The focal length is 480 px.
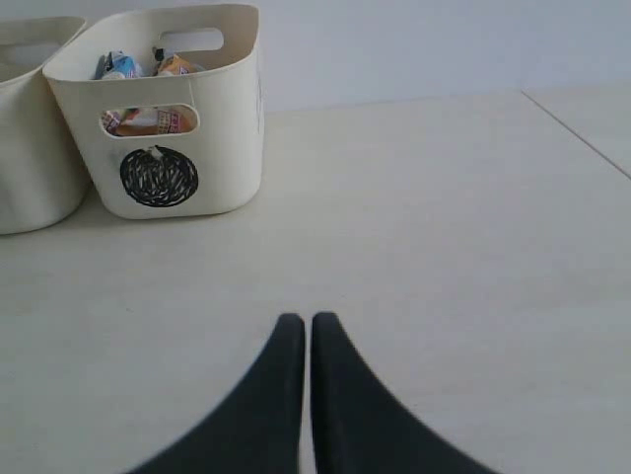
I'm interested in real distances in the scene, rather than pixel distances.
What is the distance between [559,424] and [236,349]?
20.4cm

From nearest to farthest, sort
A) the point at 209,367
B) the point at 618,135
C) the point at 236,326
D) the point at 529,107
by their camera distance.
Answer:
the point at 209,367 < the point at 236,326 < the point at 618,135 < the point at 529,107

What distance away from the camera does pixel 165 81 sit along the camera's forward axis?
37.8 centimetres

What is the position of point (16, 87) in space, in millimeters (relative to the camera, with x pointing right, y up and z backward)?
(-243, 105, -400)

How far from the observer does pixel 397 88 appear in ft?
2.198

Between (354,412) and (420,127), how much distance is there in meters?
0.565

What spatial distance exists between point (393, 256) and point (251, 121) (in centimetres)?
17.8

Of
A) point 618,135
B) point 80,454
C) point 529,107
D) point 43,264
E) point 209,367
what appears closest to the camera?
point 80,454

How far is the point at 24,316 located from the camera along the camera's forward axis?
0.376 meters

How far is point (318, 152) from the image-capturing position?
0.568 m

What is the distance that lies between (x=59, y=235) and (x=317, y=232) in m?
0.243

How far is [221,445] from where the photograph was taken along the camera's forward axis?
6.5 centimetres

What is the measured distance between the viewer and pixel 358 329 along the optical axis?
34.6 cm

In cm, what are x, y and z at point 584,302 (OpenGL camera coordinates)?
(19.6, -6.3, -35.6)

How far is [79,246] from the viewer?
1.461ft

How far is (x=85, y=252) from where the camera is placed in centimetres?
43.7

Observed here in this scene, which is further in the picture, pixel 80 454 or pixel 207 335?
pixel 207 335

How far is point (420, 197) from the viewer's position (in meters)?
0.481

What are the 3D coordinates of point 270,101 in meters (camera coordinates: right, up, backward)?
(-0.059, 0.157, -0.664)

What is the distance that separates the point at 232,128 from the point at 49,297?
20.1 centimetres

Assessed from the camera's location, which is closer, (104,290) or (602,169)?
(104,290)

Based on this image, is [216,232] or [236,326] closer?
[236,326]

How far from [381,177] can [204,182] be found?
0.609 ft
